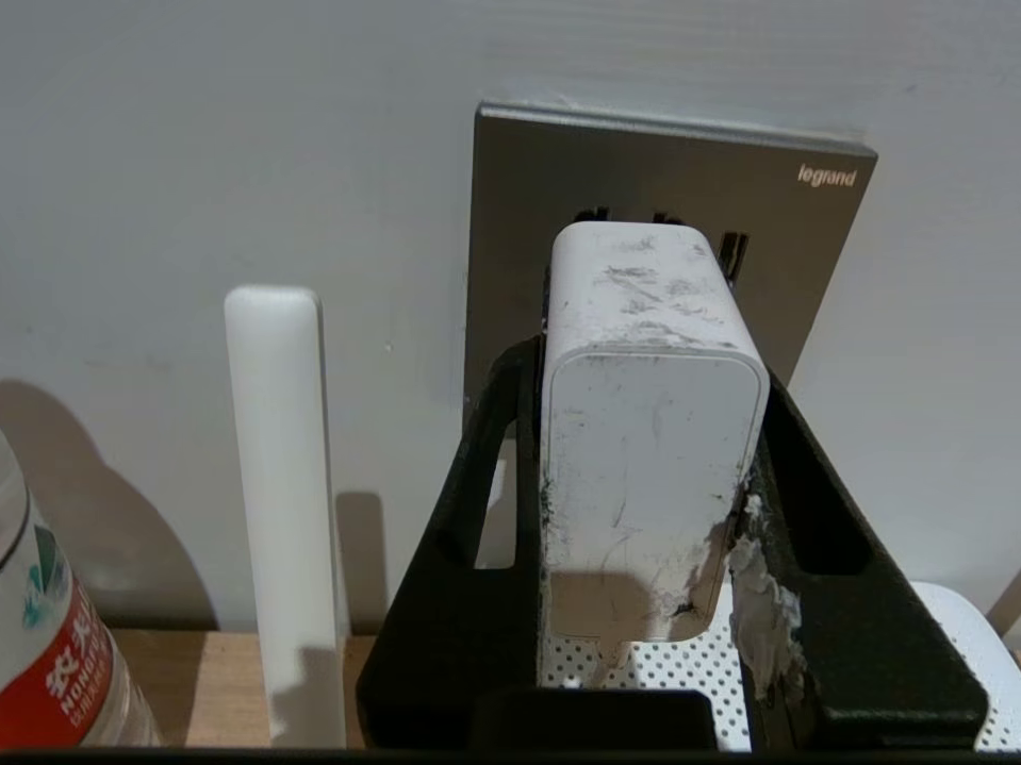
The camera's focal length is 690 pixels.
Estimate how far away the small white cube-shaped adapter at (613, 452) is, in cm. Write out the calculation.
True span ≈ 3.0 cm
Edges: (539, 450), (752, 458)
Span in pixels = √((752 − 539)² + (458 − 450)²) = 213 px
Distance = focal length × true span / span in pixels = 690 × 3.0 / 213 = 9.7 cm
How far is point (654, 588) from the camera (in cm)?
10.9
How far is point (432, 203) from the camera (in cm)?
15.9
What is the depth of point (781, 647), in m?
0.076
